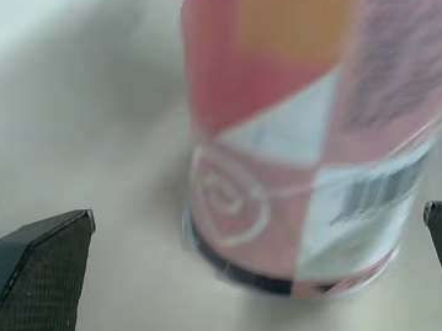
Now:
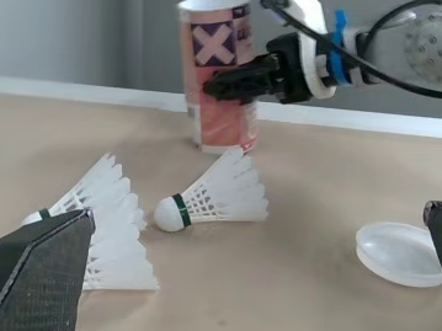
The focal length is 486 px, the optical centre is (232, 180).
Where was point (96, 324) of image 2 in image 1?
out of view
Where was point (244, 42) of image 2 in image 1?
out of view
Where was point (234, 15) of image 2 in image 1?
out of view
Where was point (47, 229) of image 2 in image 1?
on the gripper
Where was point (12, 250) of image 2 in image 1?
on the gripper
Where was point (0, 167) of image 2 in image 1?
out of view
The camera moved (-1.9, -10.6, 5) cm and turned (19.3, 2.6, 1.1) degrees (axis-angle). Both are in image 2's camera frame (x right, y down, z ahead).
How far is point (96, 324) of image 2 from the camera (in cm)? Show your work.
Match in image 1: out of view, so can't triangulate
Depth ≈ 25.3 cm
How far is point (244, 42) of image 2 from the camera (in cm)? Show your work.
Match in image 1: out of view, so can't triangulate
Depth ≈ 44.8 cm
